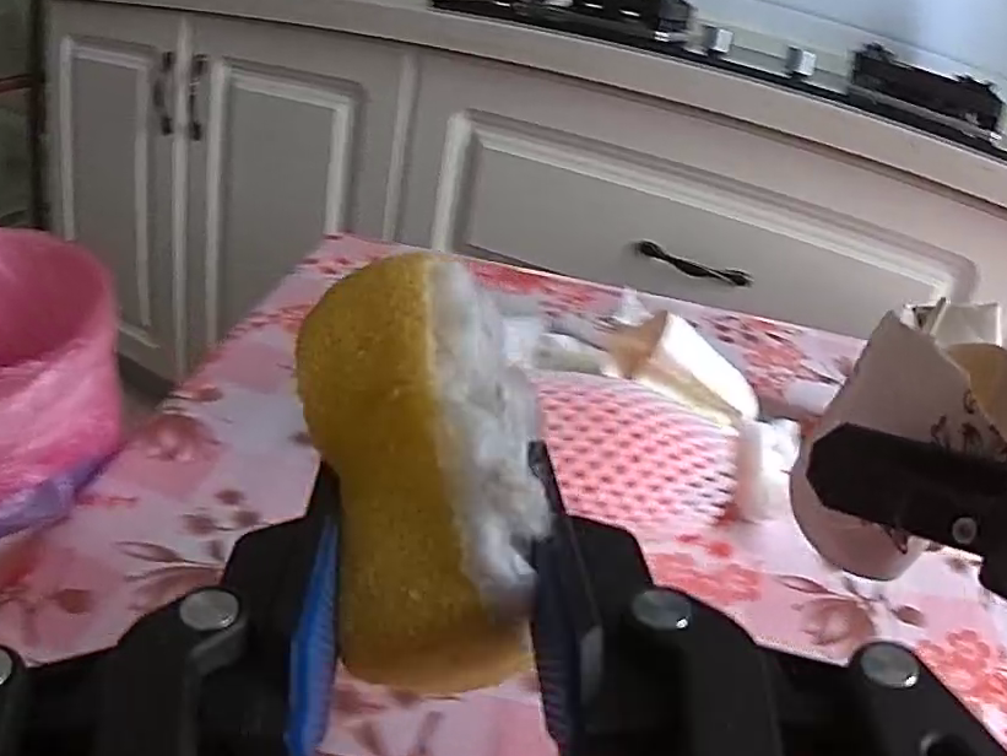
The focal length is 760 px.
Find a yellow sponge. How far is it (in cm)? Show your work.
Location: (416, 414)
Edges: (341, 487), (525, 458)
Size in the image = sqrt((525 - 341)^2 + (487 - 458)^2) = 186 px
Physical size: about 2.8 cm
Distance = focal length * physical size / size in the image = 760 * 2.8 / 186 = 11.4 cm
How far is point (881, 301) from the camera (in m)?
0.690
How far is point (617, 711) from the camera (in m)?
0.070
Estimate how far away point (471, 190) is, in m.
0.878
